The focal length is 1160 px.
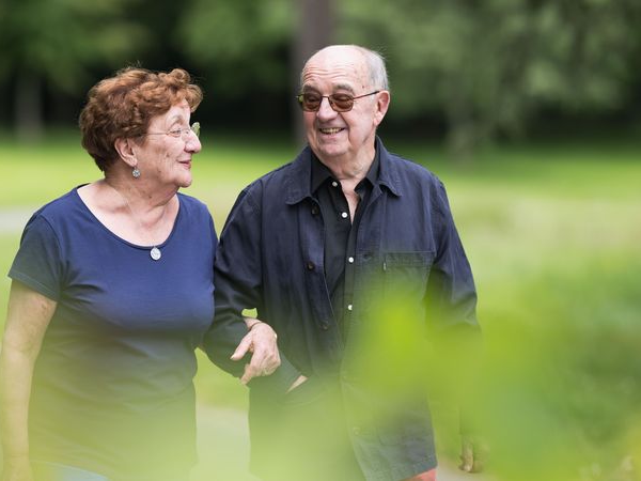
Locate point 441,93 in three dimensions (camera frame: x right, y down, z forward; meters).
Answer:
(3.87, -4.69, 37.07)

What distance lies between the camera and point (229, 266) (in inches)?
108

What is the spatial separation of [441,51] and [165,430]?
104ft

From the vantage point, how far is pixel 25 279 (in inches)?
98.2

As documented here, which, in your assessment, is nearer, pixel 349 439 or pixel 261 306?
pixel 349 439

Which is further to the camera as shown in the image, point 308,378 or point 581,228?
point 581,228

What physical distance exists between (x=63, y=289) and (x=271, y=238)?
0.52 metres

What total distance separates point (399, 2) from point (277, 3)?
27.7 meters

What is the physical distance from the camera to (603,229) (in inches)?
558

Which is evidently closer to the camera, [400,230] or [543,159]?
[400,230]

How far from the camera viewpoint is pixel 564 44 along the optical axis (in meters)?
9.24

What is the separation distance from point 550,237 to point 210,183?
36.5ft

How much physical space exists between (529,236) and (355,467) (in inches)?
475

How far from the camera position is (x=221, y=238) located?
2826 mm

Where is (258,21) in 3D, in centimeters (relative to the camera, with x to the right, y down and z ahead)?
(-219, -765, 4045)

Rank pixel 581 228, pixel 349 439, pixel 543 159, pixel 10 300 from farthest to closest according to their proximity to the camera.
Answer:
pixel 543 159, pixel 581 228, pixel 10 300, pixel 349 439

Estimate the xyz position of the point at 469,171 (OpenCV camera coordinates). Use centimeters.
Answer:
(428, -198, 3343)

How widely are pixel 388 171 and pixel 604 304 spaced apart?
15.9 feet

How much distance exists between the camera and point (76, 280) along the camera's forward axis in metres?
2.54

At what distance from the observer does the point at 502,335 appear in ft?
1.89

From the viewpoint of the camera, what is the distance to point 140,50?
46330mm

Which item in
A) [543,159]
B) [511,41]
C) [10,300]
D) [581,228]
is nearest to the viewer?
[10,300]

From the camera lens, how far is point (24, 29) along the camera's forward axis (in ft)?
134
